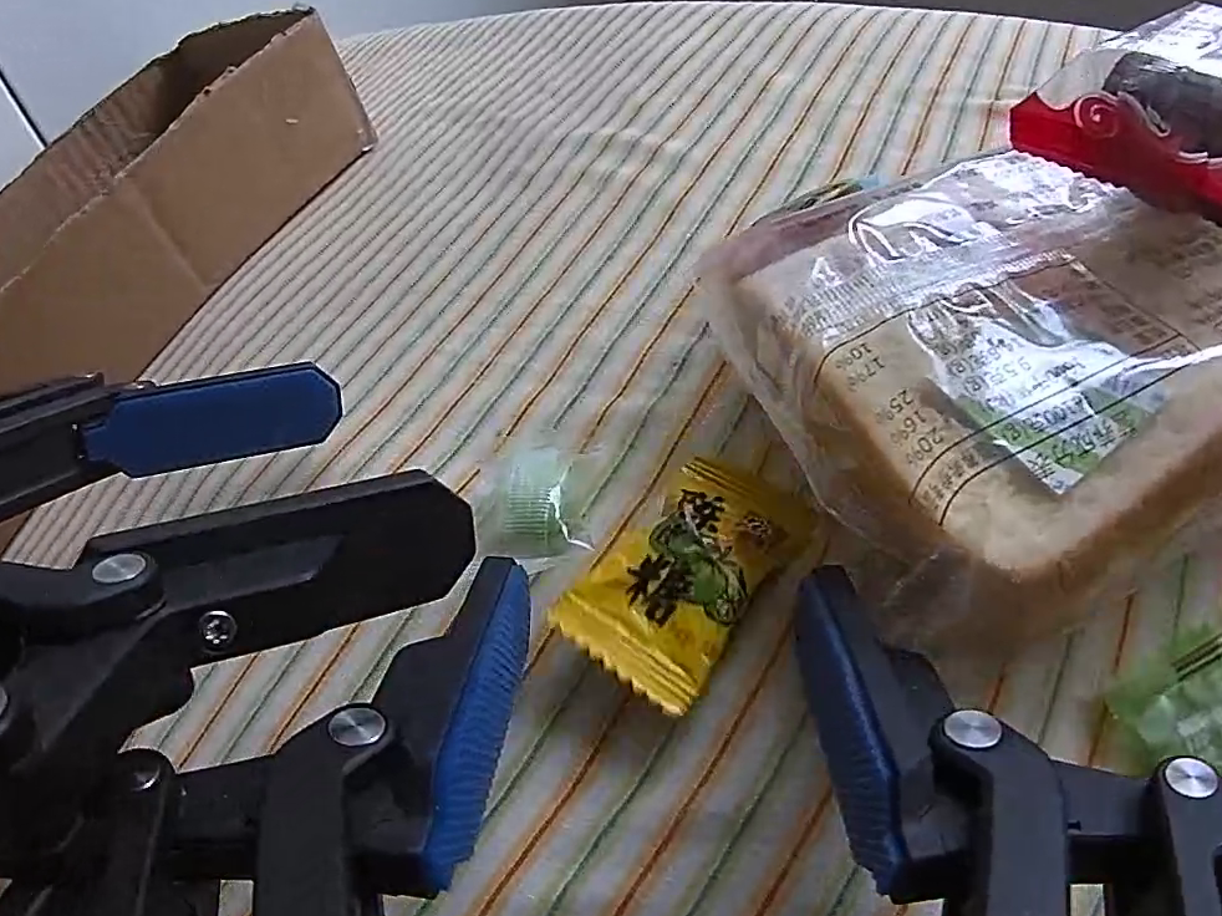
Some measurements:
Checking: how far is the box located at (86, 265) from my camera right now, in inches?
roughly 7.8 inches

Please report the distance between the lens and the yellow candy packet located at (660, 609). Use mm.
roughly 120 millimeters

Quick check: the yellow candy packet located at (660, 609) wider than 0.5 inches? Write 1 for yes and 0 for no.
1

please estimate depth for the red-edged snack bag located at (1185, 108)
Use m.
roughly 0.097 meters

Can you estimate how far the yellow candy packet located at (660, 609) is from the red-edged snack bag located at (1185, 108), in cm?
roughly 12.0 centimeters

